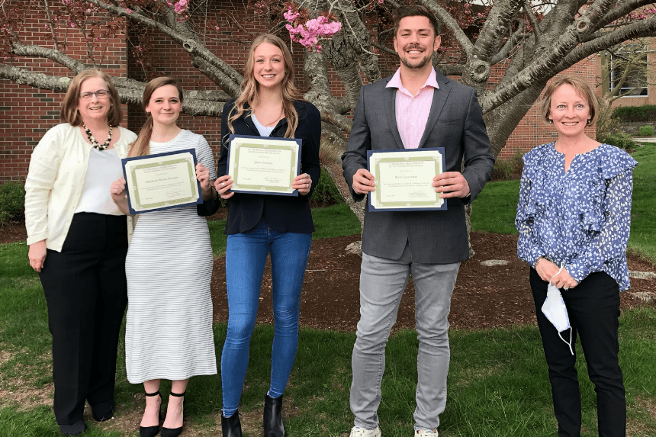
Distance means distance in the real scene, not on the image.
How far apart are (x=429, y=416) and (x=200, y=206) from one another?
1731 millimetres

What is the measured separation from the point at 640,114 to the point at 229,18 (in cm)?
2947

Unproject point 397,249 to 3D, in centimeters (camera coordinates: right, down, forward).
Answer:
(35, 15, 298)

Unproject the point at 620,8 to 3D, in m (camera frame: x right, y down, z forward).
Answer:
(2.58, -1.86, 5.19)

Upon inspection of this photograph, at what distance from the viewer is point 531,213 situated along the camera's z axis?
2930 millimetres

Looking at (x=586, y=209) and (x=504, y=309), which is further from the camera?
(x=504, y=309)

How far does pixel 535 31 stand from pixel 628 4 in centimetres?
135

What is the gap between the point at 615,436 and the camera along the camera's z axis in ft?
9.11

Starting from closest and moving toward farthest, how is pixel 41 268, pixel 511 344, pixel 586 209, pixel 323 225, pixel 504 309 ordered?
pixel 586 209 < pixel 41 268 < pixel 511 344 < pixel 504 309 < pixel 323 225

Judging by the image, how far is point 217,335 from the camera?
16.2 ft

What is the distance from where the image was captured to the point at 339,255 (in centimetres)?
756

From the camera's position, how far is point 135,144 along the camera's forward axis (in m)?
3.40

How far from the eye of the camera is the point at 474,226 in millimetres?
9297

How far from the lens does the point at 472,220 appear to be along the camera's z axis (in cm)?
995

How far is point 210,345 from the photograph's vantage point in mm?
3498

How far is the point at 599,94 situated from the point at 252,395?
2315cm

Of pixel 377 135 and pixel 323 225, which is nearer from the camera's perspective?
pixel 377 135

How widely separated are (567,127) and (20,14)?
720 centimetres

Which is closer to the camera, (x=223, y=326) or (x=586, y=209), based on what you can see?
(x=586, y=209)

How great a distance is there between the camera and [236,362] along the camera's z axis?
3.16 m

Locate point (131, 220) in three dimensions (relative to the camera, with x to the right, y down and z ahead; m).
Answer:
(-1.15, 0.01, 3.45)

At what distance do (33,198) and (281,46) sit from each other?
1.63m

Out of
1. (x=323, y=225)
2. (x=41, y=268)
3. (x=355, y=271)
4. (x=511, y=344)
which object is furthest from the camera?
(x=323, y=225)
